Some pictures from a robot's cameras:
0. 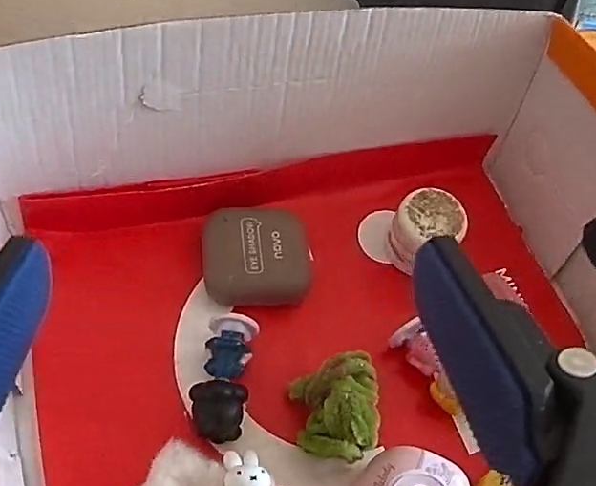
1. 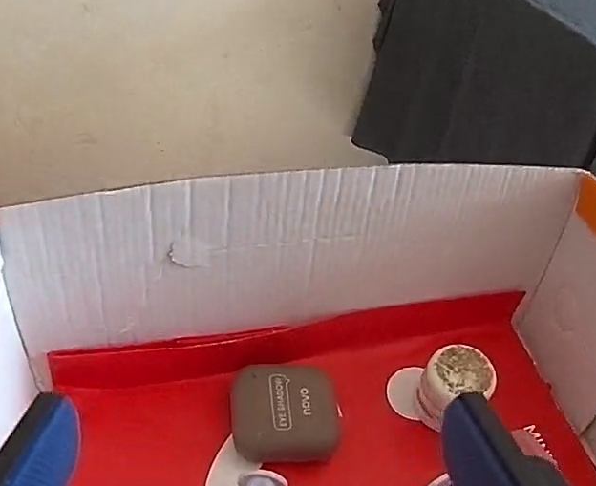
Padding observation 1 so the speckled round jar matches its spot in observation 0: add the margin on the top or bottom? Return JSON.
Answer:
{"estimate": "bottom"}
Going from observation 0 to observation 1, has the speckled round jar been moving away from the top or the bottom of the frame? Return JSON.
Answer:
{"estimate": "the top"}
